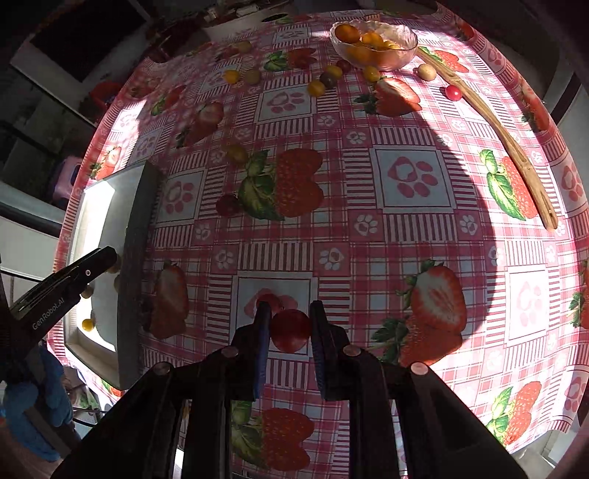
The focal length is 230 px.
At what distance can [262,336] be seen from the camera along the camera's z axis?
85 millimetres

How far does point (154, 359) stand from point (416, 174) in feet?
1.100

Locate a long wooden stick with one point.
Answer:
(504,136)

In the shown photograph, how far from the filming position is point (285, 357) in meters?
0.171

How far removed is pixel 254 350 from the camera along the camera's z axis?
0.075 m

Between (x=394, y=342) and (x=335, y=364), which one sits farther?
(x=394, y=342)

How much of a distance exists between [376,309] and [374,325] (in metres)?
0.012

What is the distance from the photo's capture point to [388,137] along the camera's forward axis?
19.0 centimetres

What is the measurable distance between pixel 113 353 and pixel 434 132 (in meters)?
0.479

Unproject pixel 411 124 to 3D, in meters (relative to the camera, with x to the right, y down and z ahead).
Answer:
(0.130, -0.134, 0.186)

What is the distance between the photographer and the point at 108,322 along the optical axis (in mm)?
231

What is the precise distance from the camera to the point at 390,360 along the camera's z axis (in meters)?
0.149

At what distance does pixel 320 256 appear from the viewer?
7.17 inches

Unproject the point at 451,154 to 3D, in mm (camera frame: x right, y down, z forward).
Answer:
(162, -97, 168)

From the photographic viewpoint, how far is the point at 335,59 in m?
0.239

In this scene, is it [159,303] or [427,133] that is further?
[159,303]

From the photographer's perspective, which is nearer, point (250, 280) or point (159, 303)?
point (250, 280)

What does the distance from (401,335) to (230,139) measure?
10.59 inches
